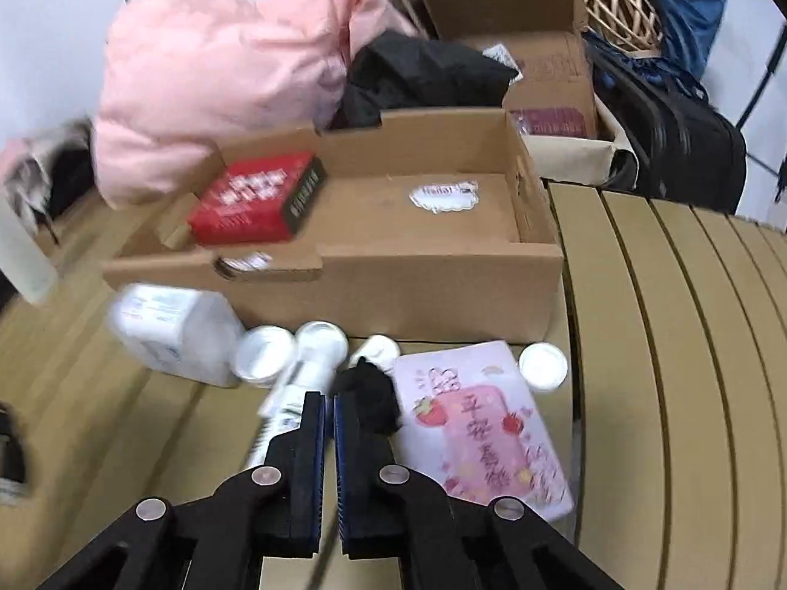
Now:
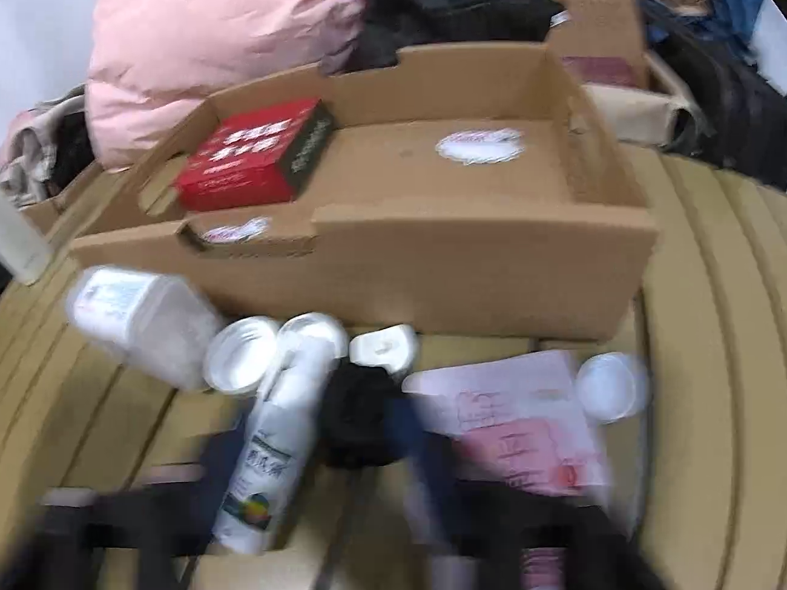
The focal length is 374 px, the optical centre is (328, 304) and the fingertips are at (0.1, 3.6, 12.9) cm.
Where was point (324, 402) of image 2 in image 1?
[336, 382]
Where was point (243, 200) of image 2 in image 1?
[251, 237]
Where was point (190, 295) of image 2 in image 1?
[225, 307]
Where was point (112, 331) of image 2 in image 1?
[163, 334]
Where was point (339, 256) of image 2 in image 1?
[339, 281]
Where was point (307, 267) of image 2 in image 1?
[314, 289]
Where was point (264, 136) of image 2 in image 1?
[268, 185]
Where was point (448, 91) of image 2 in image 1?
[420, 149]
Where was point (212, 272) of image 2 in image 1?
[237, 291]
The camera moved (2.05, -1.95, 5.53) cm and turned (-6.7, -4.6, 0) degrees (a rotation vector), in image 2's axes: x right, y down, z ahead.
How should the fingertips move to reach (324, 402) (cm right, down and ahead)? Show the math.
Same point in image 1: (336, 382)
Lens distortion: small
With the camera's turn undone = (336, 382) rotated by (6.7, 4.6, 0) degrees = (366, 337)
Parallax in y = 337 - 402 = -65 px
Pixels from centre = 337 - 304 = 33 px
Depth = (focal length * move down - pixels from centre * move ahead) / parallax = (374 * (-1.95) - 33 * 5.53) / (-65) = (-729.3 - 182.49) / (-65) = -911.79 / (-65) = 14.0 cm
Right of the camera = (x - centre x) * depth / focal length = (324 - 328) * 14.0 / 374 = -0.1 cm
Down from the camera = (y - centre y) * depth / focal length = (402 - 304) * 14.0 / 374 = 3.7 cm
From the fingertips = (right, down, depth) - fingertips = (-0.1, 3.7, 14.0) - (0.1, 3.6, 12.9) = (-0.2, 0.1, 1.1) cm
If I closed now, would that point be between the fingertips? maybe
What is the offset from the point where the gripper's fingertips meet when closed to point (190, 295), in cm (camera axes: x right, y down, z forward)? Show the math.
Same point in image 1: (225, 307)
Lens distortion: small
With the camera's turn undone = (225, 307) rotated by (6.7, 4.6, 0) degrees = (256, 263)
Parallax in x = 256 - 190 = 66 px
Pixels from centre = 256 - 328 = -72 px
Depth = (focal length * move right - pixels from centre * move ahead) / parallax = (374 * 2.05 - (-72) * 5.53) / 66 = (766.7 - (-398.16)) / 66 = 1164.86 / 66 = 17.6 cm
Right of the camera ~ -6.8 cm
Down from the camera ~ -0.5 cm
From the fingertips = (right, down, depth) - fingertips = (-6.8, -0.5, 17.6) - (0.1, 3.6, 12.9) = (-6.9, -4.1, 4.7) cm
If I closed now, would that point be between the fingertips? no
